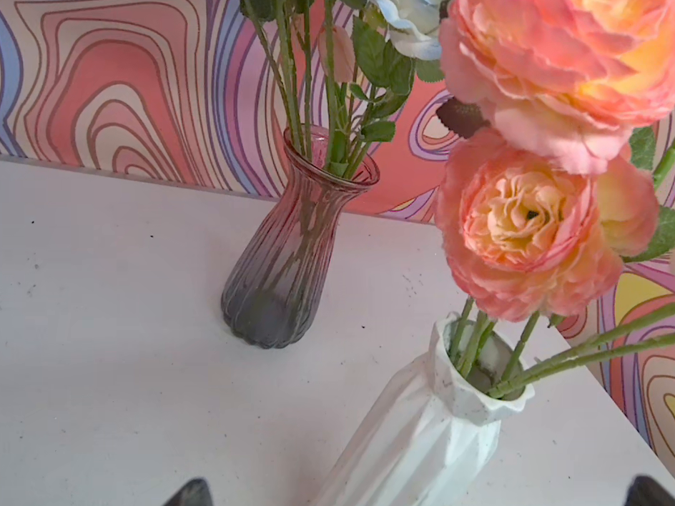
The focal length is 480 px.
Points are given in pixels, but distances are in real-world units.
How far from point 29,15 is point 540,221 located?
2.039 feet

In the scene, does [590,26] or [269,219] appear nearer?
[590,26]

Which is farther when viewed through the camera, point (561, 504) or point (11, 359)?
point (561, 504)

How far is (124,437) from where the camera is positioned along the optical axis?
431 millimetres

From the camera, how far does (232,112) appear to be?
2.341ft

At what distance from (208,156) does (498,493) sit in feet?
1.878

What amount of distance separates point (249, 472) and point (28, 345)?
212mm

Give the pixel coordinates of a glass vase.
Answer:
[293,251]

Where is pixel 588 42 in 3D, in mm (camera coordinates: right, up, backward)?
(69, 54, -121)

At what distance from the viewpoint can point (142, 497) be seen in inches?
15.81

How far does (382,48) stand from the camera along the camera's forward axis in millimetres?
335

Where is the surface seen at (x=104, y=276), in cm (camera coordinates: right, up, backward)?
(-23.4, -2.1, -54.6)

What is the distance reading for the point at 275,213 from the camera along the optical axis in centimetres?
50.3

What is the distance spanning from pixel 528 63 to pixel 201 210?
60.9cm

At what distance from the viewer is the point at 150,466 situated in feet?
1.378

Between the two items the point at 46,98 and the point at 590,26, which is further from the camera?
the point at 46,98

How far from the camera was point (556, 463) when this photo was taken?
0.588 metres

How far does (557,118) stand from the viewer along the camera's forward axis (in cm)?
13.5
